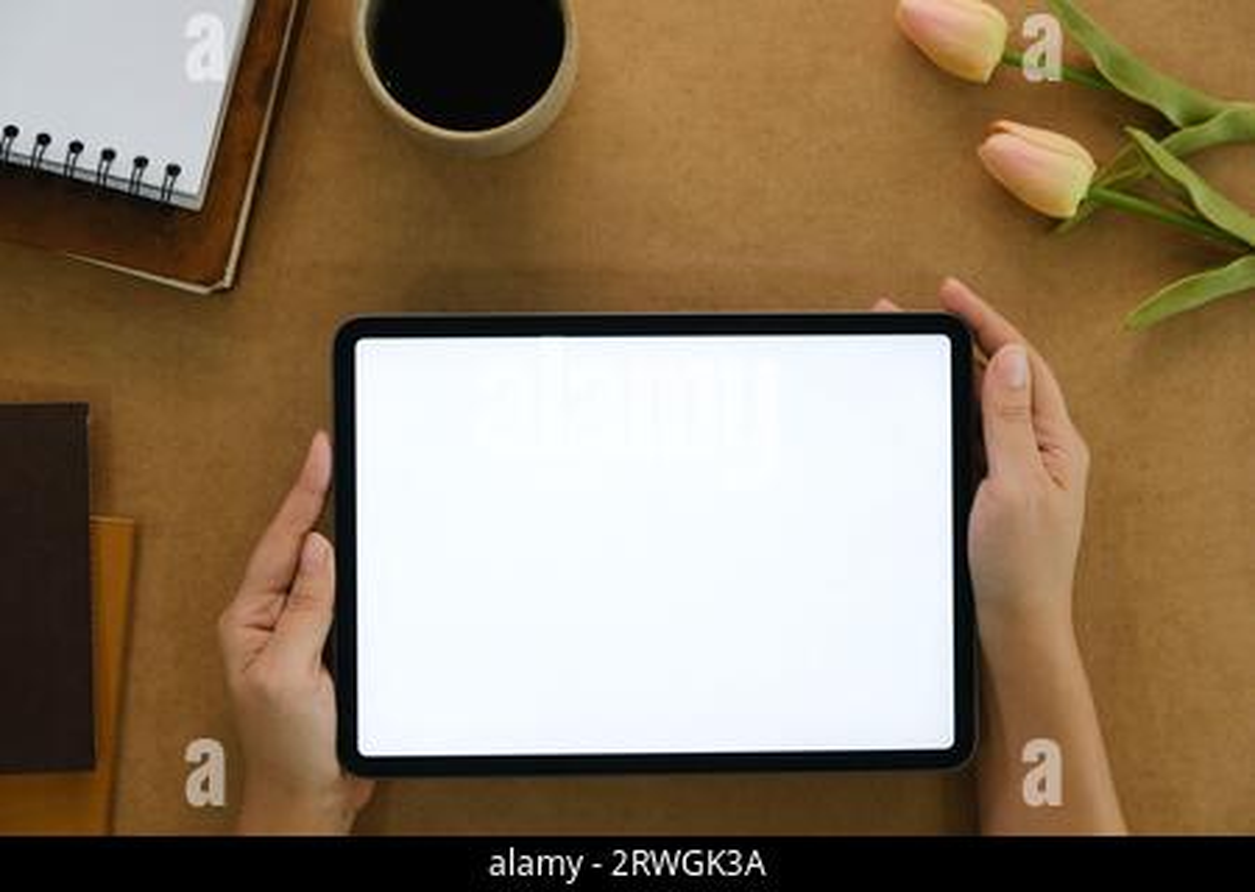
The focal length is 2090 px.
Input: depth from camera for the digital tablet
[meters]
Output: The camera is 0.841 m from the digital tablet.
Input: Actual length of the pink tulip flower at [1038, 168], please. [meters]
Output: I'd guess 0.047 m.
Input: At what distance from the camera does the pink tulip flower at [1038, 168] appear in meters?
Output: Around 0.858 m.
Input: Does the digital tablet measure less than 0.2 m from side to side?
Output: Nope
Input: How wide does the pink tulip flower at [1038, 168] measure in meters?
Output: Close to 0.030 m.
